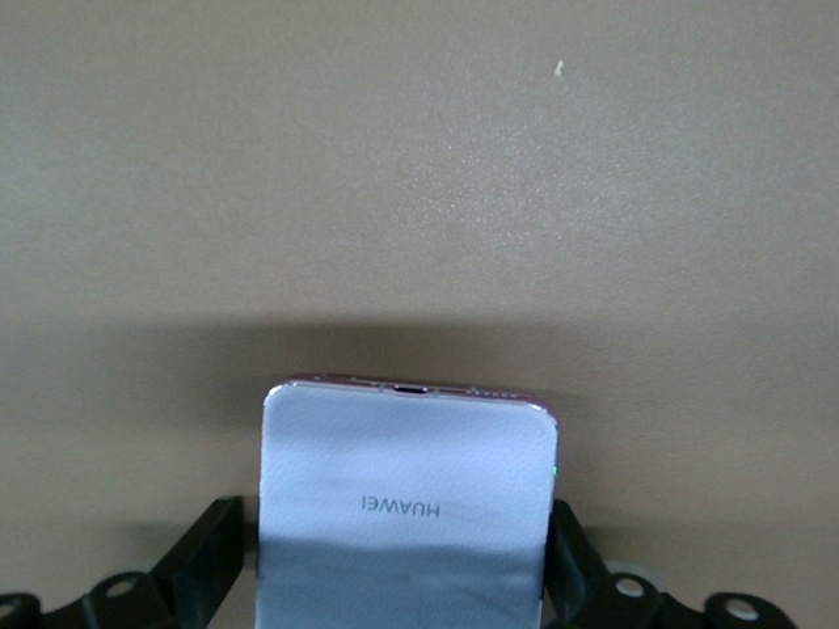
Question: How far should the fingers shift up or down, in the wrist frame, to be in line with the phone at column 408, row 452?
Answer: Up: 3.4 cm

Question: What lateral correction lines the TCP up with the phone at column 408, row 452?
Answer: Right: 0.7 cm

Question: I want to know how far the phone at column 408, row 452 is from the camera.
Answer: Approximately 12.3 cm

